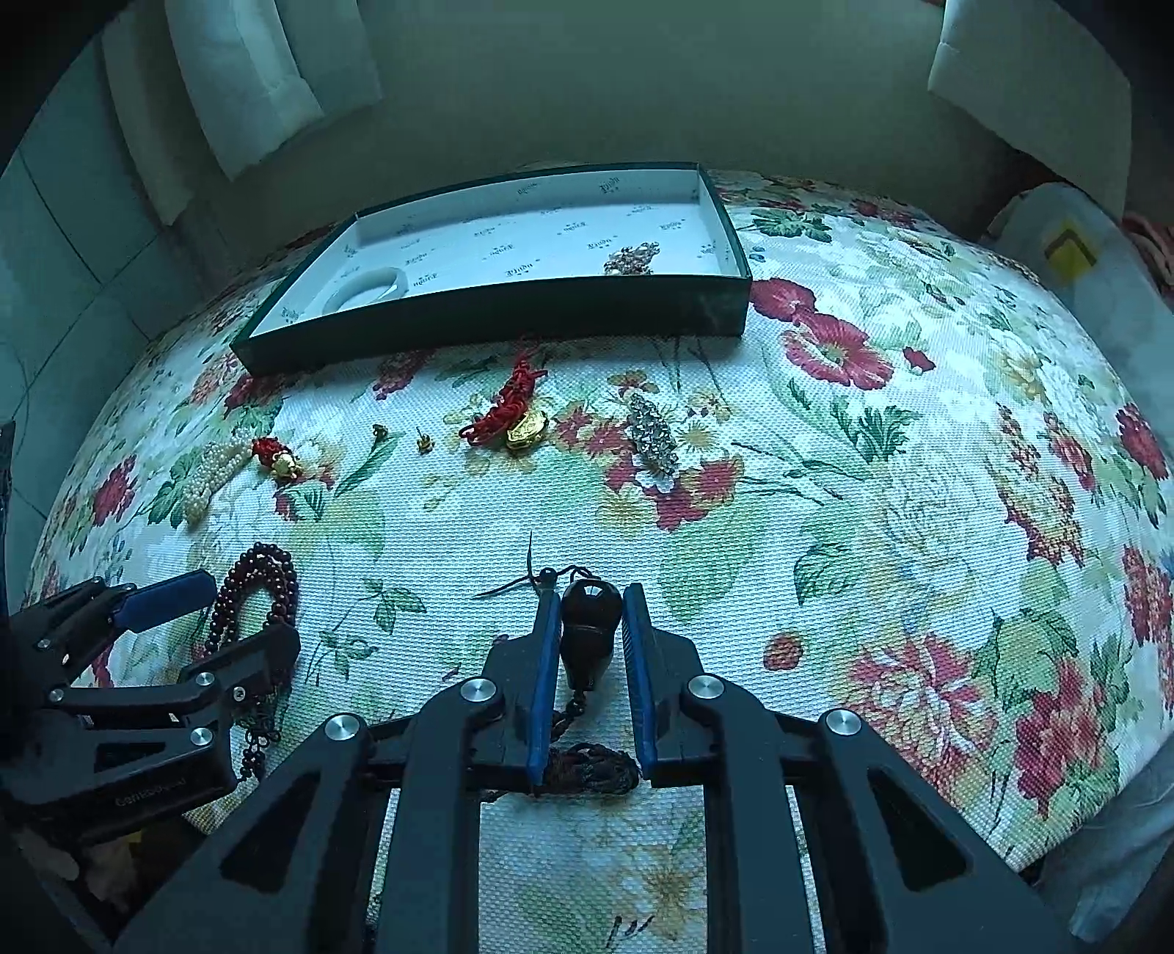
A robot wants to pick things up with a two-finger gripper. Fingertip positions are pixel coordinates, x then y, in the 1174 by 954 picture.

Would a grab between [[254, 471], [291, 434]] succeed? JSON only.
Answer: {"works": true}

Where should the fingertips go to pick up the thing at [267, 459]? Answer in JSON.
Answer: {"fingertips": [[251, 485], [300, 429]]}

